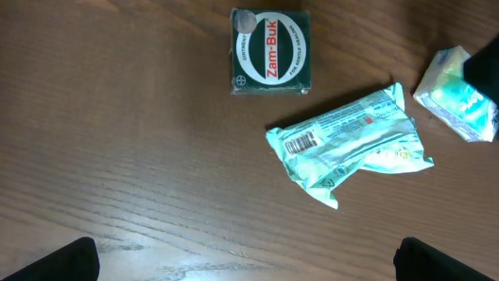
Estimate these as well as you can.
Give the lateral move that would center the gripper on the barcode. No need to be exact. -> Right 5 cm
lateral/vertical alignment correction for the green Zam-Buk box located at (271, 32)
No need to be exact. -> Right 2 cm and up 5 cm
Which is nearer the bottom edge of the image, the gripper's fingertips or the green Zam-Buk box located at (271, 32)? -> The gripper's fingertips
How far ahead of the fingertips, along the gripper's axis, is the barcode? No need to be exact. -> Approx. 15 cm
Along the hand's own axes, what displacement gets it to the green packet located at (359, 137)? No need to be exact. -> Right 9 cm, down 3 cm and forward 15 cm
